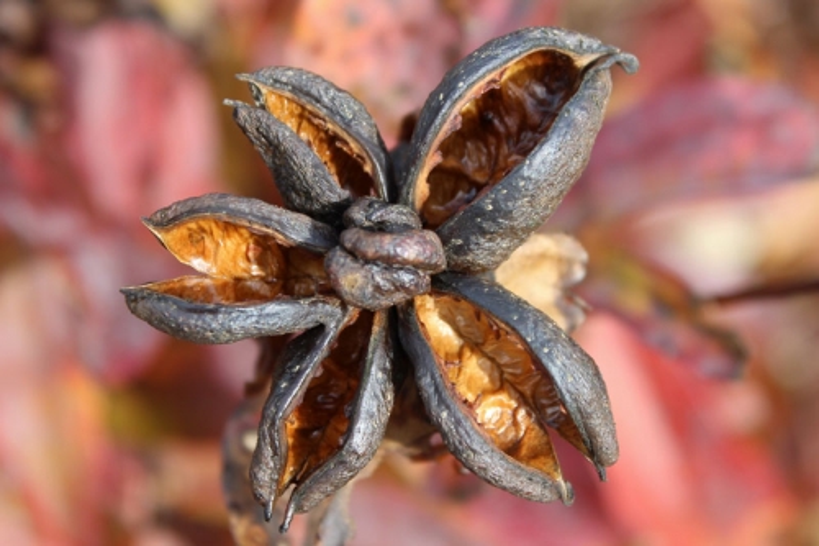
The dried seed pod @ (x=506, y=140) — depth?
~13.4 centimeters.
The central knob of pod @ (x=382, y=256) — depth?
~11.7 centimeters.
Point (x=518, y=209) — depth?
~12.2 centimeters.
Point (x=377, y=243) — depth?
~11.7 centimeters.
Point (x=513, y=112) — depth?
~13.2 centimeters.
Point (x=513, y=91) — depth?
~13.1 centimeters.
